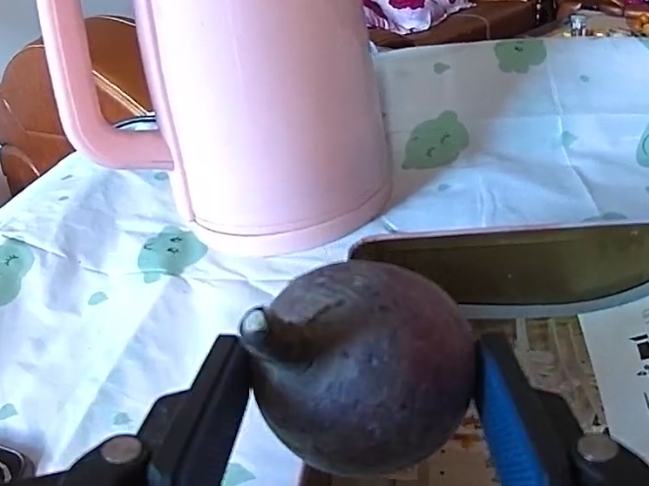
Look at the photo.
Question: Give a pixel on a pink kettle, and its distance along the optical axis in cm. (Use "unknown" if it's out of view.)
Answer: x=253, y=34, 25.8 centimeters

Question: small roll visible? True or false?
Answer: False

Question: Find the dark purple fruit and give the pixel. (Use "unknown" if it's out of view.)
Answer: x=367, y=369

